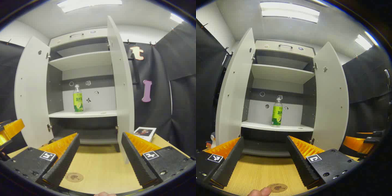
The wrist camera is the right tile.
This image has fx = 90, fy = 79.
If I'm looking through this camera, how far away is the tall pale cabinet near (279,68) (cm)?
55.1 cm
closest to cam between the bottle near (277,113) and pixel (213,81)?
the bottle near (277,113)
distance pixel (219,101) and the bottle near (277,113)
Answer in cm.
36.1 cm
